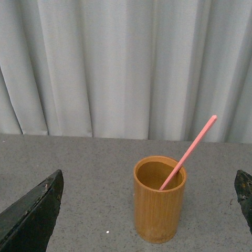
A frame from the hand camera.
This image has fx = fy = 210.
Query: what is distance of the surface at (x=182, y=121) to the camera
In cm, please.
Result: 61 cm.
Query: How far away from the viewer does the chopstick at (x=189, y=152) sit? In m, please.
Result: 0.31 m.
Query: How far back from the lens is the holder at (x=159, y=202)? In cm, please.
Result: 30 cm.
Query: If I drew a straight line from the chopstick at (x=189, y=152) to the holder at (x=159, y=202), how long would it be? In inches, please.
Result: 3 in.
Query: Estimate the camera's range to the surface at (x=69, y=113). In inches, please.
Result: 24 in.
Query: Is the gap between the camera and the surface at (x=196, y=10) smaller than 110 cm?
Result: Yes.
